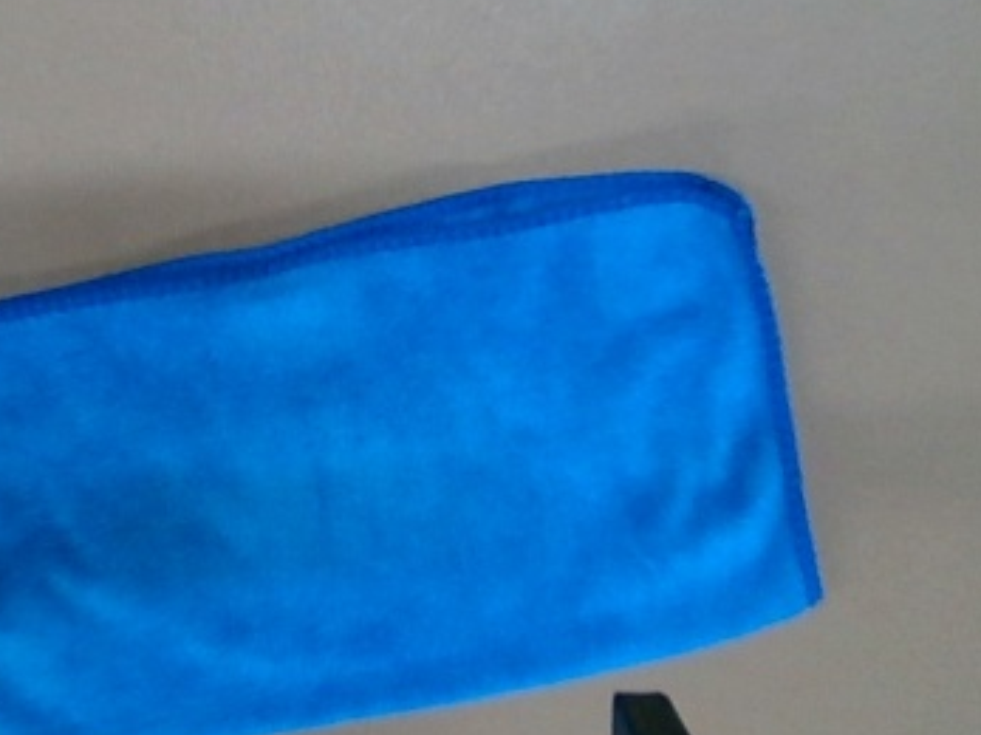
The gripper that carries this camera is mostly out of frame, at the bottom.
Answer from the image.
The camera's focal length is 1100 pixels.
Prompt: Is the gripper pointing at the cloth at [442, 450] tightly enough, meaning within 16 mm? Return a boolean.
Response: false

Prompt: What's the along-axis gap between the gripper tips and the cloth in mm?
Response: 147 mm

